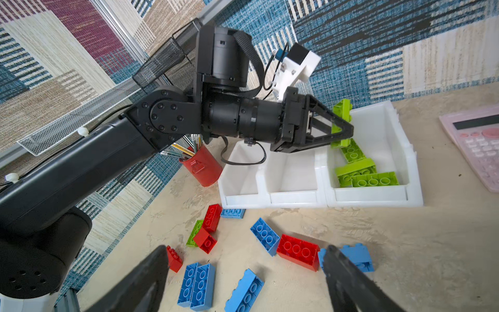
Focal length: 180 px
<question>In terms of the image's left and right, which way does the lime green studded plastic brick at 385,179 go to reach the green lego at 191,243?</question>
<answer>left</answer>
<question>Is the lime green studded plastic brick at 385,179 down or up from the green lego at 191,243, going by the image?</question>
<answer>up</answer>
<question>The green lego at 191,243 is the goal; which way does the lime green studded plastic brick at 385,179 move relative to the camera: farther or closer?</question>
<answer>farther</answer>
